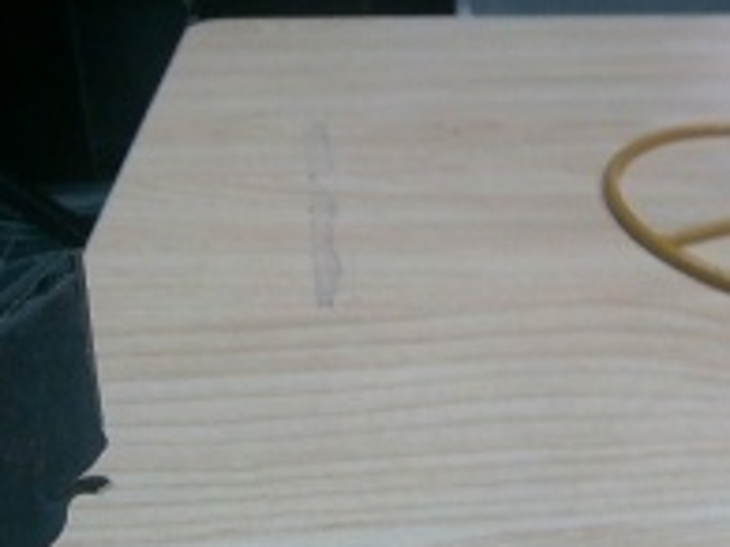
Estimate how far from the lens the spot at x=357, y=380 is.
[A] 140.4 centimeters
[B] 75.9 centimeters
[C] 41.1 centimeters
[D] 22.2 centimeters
D
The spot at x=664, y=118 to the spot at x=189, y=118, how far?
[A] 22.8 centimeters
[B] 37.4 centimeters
A
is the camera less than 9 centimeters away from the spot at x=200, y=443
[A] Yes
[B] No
B
